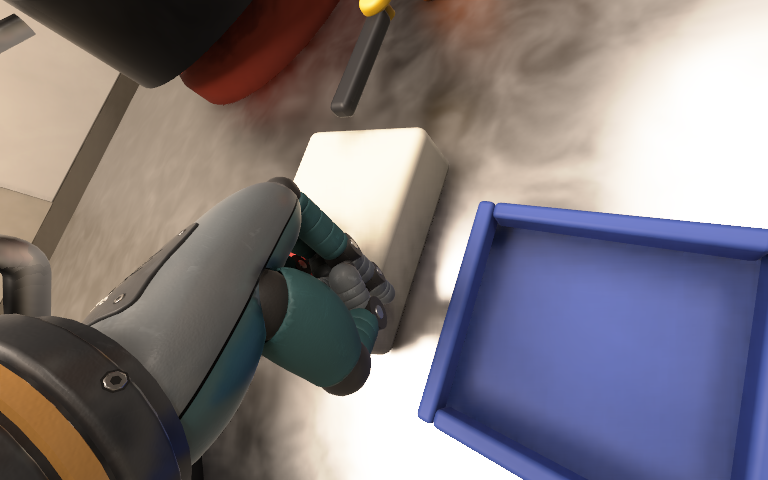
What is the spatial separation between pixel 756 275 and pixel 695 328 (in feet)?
0.110

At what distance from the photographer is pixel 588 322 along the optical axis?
0.166 meters

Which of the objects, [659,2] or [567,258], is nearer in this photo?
[567,258]

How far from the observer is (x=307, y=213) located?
0.468 feet

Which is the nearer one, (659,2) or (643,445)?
(643,445)

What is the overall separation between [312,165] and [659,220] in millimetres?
228

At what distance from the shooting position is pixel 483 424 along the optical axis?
0.167 meters

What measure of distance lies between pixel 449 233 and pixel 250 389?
0.775 ft

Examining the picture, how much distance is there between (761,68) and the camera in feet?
0.561

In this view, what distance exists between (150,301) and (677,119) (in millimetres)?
265

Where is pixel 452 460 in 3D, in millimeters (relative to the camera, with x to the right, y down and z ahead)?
(41, 133, 191)

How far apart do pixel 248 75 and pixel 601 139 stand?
47.2 cm

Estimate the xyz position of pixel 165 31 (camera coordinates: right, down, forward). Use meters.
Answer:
(-0.256, -0.244, 0.370)

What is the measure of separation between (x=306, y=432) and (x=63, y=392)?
24.1 centimetres

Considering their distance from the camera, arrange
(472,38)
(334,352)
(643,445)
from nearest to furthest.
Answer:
1. (334,352)
2. (643,445)
3. (472,38)

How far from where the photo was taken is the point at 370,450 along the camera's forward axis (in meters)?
0.219

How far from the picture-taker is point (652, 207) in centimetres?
17.7

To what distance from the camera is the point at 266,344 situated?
0.094 m

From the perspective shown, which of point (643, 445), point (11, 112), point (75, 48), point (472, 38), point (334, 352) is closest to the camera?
point (334, 352)

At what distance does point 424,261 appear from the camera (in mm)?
243

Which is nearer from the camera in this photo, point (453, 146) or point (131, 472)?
point (131, 472)

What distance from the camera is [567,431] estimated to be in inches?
6.18

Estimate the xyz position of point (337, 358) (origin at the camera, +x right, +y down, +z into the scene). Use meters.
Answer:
(-0.016, 0.040, 0.108)
